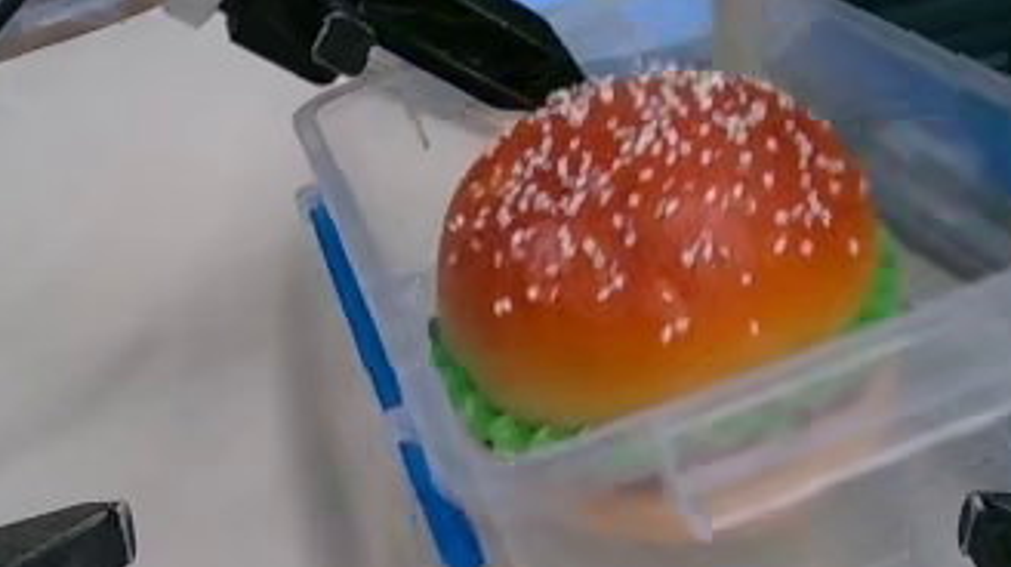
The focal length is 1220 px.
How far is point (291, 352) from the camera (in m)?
0.405
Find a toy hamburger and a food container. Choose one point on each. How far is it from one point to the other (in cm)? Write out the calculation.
Toy hamburger: at (661, 235), depth ~ 21.8 cm
Food container: at (806, 482), depth ~ 20.5 cm
Gap across the image ~ 5.0 cm
Depth gap = 21.8 - 20.5 = 1.3 cm
Straight-line distance = sqrt(gap across the image**2 + depth gap**2) = sqrt(5.0**2 + 1.3**2) = 5.2 cm
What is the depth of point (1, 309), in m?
0.457
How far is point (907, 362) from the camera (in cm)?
19.6
